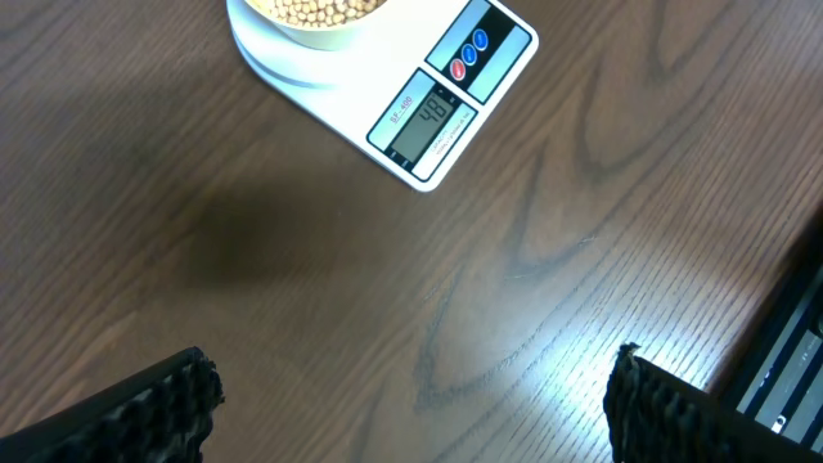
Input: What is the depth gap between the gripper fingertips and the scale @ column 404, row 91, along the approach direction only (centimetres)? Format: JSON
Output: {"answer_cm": 24.9}
